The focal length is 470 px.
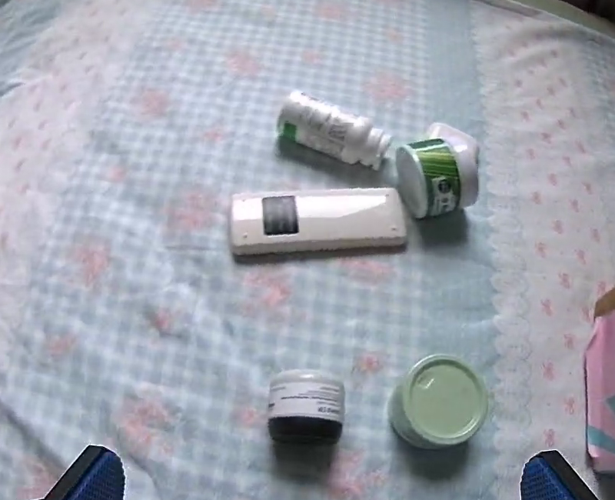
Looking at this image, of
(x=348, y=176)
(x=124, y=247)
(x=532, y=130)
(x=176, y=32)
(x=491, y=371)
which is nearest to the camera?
(x=491, y=371)

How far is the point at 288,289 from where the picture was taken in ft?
1.295

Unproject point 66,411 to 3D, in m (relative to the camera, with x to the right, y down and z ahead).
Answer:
(-0.199, 0.124, 0.335)

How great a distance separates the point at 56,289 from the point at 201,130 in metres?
0.211

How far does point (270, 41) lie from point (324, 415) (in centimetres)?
44.0

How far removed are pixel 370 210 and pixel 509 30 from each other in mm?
399

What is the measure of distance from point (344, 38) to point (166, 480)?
1.693 ft

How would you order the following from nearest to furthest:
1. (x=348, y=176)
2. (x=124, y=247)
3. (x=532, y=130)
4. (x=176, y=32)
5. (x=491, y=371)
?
(x=491, y=371) → (x=124, y=247) → (x=348, y=176) → (x=532, y=130) → (x=176, y=32)

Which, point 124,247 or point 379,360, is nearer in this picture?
point 379,360

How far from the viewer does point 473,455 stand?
33.3 centimetres

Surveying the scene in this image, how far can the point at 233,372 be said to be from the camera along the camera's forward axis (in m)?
0.360

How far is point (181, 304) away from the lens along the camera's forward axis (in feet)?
1.262

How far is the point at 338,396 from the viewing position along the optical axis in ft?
1.047

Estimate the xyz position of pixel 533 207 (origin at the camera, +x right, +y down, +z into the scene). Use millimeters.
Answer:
(230, -50, 447)

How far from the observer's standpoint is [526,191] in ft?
1.495

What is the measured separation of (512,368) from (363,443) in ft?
0.479

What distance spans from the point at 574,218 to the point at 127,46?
0.561 metres

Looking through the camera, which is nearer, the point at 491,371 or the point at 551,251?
the point at 491,371

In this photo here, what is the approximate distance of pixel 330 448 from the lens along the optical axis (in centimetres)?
33.4

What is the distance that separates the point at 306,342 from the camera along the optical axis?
37.4 cm

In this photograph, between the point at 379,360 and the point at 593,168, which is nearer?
the point at 379,360

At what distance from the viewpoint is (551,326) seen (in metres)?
0.389

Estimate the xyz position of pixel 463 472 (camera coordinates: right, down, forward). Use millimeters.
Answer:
(123, 171, 327)
